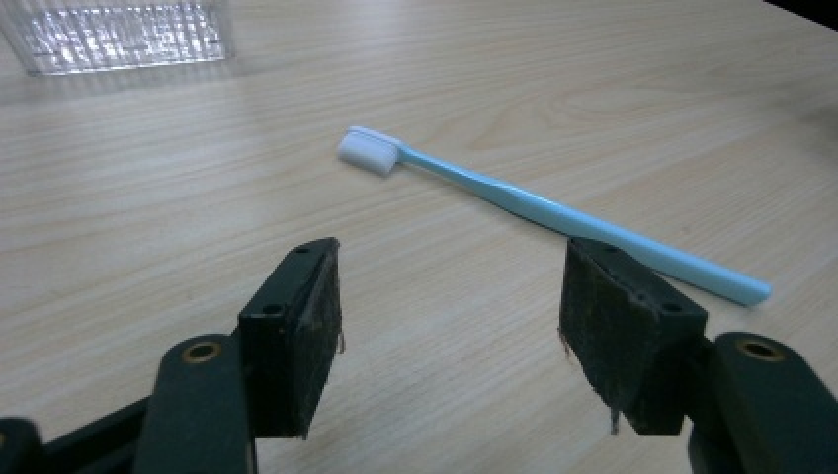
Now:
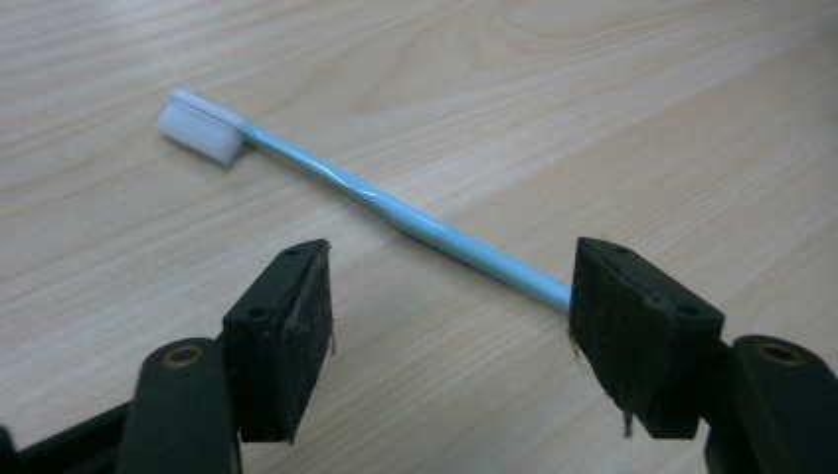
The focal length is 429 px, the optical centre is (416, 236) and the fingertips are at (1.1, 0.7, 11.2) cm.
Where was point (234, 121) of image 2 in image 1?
[394, 142]
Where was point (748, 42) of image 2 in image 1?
[748, 117]
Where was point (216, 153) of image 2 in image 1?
[380, 164]
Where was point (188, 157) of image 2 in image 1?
[357, 170]
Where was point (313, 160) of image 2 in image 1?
[452, 167]
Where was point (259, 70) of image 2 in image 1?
[402, 124]
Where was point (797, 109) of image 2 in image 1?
[808, 156]
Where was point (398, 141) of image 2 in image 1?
[505, 166]
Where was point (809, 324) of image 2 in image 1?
out of view
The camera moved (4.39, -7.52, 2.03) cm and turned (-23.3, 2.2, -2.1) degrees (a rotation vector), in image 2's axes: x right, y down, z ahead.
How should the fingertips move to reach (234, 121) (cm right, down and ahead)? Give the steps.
In image 1: (394, 142)
Lens distortion: small
Corrected for the turn = (394, 142) rotated by (23.3, -2.2, 2.1) degrees = (379, -74)
Parallax in y = -74 − 121 = -195 px
Pixels from centre = -74 − 236 = -310 px
Depth = (focal length × move down − pixels from centre × move ahead) ÷ parallax = (429 × (-7.52) − (-310) × 2.03) ÷ (-195) = (-3226.08 − (-629.3)) ÷ (-195) = -2596.78 ÷ (-195) = 13.3 cm
Right of the camera = (x − centre x) × depth ÷ focal length = (234 − 416) × 13.3 ÷ 429 = -5.6 cm
Down from the camera = (y − centre y) × depth ÷ focal length = (121 − 236) × 13.3 ÷ 429 = -3.6 cm
Offset = (right, down, depth) − fingertips = (-5.6, -3.6, 13.3) − (1.1, 0.7, 11.2) = (-6.7, -4.3, 2.1) cm
If I closed now, would that point be between the fingertips? no
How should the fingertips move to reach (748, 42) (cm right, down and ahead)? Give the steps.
In image 1: (748, 117)
Lens distortion: small
Corrected for the turn = (748, 117) rotated by (23.3, -2.2, 2.1) degrees = (800, -84)
Parallax in y = -84 − 42 = -126 px
Pixels from centre = -84 − 236 = -320 px
Depth = (focal length × move down − pixels from centre × move ahead) ÷ parallax = (429 × (-7.52) − (-320) × 2.03) ÷ (-126) = (-3226.08 − (-649.6)) ÷ (-126) = -2576.48 ÷ (-126) = 20.4 cm
Right of the camera ≈ 15.9 cm
Down from the camera ≈ -9.4 cm
Offset = (right, down, depth) − fingertips = (15.9, -9.4, 20.4) − (1.1, 0.7, 11.2) = (14.8, -10.1, 9.2) cm
If I closed now, would that point be between the fingertips? no
